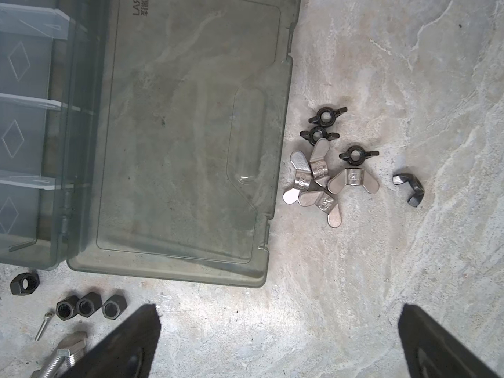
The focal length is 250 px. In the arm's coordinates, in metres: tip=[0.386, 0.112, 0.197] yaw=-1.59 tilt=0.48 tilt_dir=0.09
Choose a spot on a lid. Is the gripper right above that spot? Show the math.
Lid: at (195, 86)
Going straight down, the gripper lands at: (283, 226)
Error right in the image ≈ -0.097 m
Error up in the image ≈ 0.144 m
Image right, in the arm's axes = (cos(yaw), sin(yaw)) = (cos(-1.59), sin(-1.59)) = (-0.019, -1.000)
Image up, in the arm's axes = (-sin(yaw), cos(yaw)) = (1.000, -0.019)
Move = error right × image right + error up × image up = -0.097 × (-0.019, -1.000) + 0.144 × (1.000, -0.019) = (0.146, 0.094) m
Target = tip + move = (0.386, 0.112) + (0.146, 0.094) = (0.532, 0.206) m
Length of the move = √(0.146² + 0.094²) = 0.174 m
Lined up (within 0.02 m)? 0.174 ≥ 0.02, so no
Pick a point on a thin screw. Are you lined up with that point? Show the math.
Thin screw: at (48, 314)
Going straight down, the gripper lands at: (283, 226)
Error right in the image ≈ -0.272 m
Error up in the image ≈ -0.097 m
Image right, in the arm's axes = (cos(yaw), sin(yaw)) = (cos(-1.59), sin(-1.59)) = (-0.019, -1.000)
Image up, in the arm's axes = (-sin(yaw), cos(yaw)) = (1.000, -0.019)
Move = error right × image right + error up × image up = -0.272 × (-0.019, -1.000) + (-0.097) × (1.000, -0.019) = (-0.092, 0.274) m
Target = tip + move = (0.386, 0.112) + (-0.092, 0.274) = (0.294, 0.386) m
Length of the move = √((-0.092)² + 0.274²) = 0.289 m
Lined up (within 0.02 m)? 0.289 ≥ 0.02, so no
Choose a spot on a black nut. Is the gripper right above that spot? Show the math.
Black nut: at (24, 285)
Going straight down, the gripper lands at: (283, 226)
Error right in the image ≈ -0.298 m
Error up in the image ≈ -0.064 m
Image right, in the arm's axes = (cos(yaw), sin(yaw)) = (cos(-1.59), sin(-1.59)) = (-0.019, -1.000)
Image up, in the arm's axes = (-sin(yaw), cos(yaw)) = (1.000, -0.019)
Move = error right × image right + error up × image up = -0.298 × (-0.019, -1.000) + (-0.064) × (1.000, -0.019) = (-0.058, 0.299) m
Target = tip + move = (0.386, 0.112) + (-0.058, 0.299) = (0.328, 0.411) m
Length of the move = √((-0.058)² + 0.299²) = 0.305 m
Lined up (within 0.02 m)? 0.305 ≥ 0.02, so no
